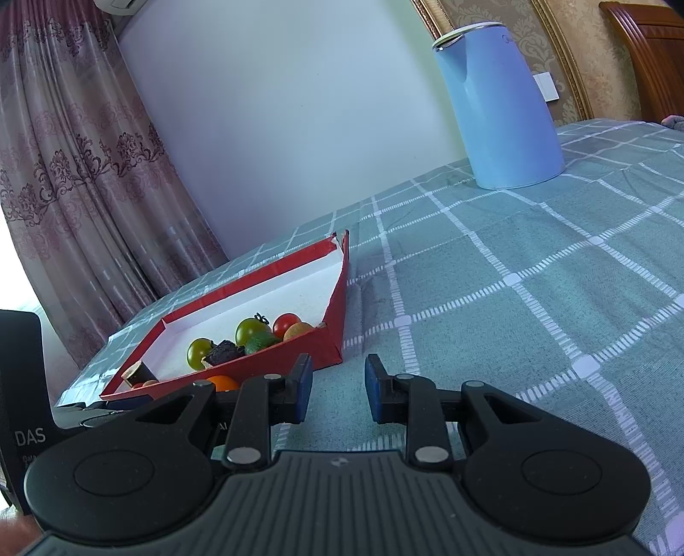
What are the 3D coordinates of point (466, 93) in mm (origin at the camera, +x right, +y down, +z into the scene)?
(172, -258, 351)

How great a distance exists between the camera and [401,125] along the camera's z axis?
982mm

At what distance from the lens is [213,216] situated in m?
1.40

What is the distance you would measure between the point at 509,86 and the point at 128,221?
1264 millimetres

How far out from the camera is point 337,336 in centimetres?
24.1

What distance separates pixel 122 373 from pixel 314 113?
103.6 centimetres

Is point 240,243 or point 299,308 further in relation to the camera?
point 240,243

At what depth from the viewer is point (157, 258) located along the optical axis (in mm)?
1137

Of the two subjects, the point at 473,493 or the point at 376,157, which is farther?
the point at 376,157

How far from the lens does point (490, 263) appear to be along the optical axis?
25.1 cm

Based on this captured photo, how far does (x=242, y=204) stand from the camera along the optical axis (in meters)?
1.32

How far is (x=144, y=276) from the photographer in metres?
1.10

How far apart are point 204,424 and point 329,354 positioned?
0.16 meters

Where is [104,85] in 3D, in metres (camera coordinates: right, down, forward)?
(-1.082, -0.922, 0.961)

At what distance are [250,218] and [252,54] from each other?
708 mm

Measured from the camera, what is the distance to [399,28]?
2.597ft

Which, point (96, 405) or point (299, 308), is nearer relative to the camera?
point (96, 405)

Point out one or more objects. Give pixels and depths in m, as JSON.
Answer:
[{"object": "mandarin", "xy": [222, 382], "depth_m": 0.223}, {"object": "tray", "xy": [333, 325], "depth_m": 0.239}]
